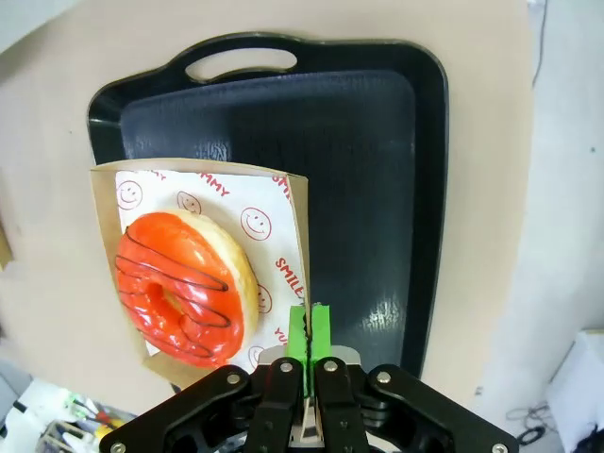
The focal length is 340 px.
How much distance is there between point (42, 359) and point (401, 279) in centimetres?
65.7

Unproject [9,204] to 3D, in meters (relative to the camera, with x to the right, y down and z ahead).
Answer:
(-0.398, -0.039, 0.342)

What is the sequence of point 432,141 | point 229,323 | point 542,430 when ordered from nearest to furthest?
point 229,323 → point 432,141 → point 542,430

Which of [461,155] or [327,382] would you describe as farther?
[461,155]

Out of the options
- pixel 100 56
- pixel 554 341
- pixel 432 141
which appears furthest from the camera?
pixel 554 341

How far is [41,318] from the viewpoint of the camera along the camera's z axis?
1.414 feet

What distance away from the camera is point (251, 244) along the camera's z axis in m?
0.153

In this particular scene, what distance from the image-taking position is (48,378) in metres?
0.527

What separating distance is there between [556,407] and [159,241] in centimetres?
203.4

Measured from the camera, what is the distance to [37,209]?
0.334m

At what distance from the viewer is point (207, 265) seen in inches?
5.65

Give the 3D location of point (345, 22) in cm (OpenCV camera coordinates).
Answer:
(3.1, -15.3, 21.5)

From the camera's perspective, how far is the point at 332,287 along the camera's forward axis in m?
0.303

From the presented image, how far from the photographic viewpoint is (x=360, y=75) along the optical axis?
227 millimetres

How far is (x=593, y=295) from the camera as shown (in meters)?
1.161

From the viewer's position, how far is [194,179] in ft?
0.486

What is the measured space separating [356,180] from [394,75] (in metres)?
0.086

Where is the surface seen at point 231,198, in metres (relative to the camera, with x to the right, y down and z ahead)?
(-0.031, -0.015, 0.145)

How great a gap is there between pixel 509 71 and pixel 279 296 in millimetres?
232

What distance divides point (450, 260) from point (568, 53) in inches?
42.74

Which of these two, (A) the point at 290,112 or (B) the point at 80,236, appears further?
(B) the point at 80,236

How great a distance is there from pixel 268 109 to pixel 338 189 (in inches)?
3.22

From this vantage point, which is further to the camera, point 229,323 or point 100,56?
point 100,56
